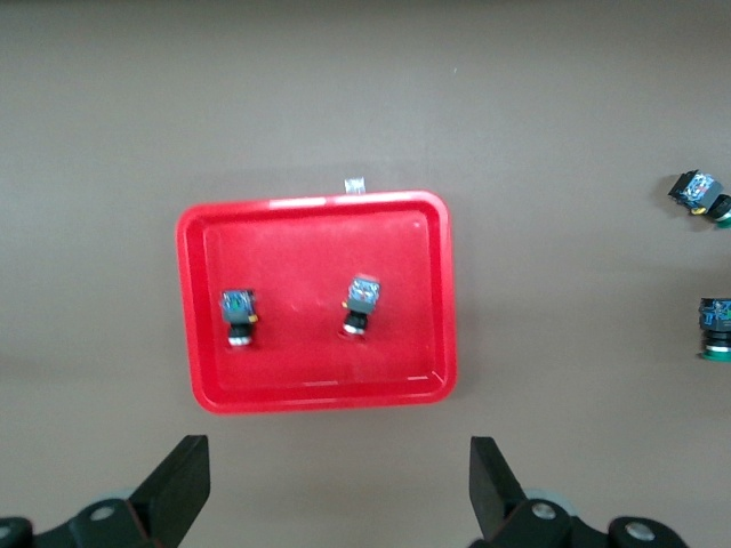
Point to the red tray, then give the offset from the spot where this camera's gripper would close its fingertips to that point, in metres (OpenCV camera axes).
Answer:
(321,397), offset (-0.049, 0.087, 0.392)

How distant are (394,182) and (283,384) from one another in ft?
0.969

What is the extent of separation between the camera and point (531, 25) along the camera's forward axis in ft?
1.738

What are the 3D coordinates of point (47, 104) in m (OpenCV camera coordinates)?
(-0.398, -0.216, 0.542)

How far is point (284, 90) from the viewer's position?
539mm

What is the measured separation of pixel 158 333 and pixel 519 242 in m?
0.478

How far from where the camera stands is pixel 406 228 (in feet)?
1.823

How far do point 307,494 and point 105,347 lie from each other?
0.330 metres

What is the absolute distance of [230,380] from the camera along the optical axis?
57.6 centimetres

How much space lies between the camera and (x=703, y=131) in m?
0.543

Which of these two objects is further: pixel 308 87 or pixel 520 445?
pixel 520 445

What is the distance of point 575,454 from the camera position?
584 mm

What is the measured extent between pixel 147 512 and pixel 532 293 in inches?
20.75

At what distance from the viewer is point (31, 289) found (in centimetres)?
56.5

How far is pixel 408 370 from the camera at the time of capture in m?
0.574

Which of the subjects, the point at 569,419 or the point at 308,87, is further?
the point at 569,419

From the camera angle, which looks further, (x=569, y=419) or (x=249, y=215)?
(x=569, y=419)

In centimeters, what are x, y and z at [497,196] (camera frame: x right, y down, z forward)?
(16.1, -10.3, 55.3)
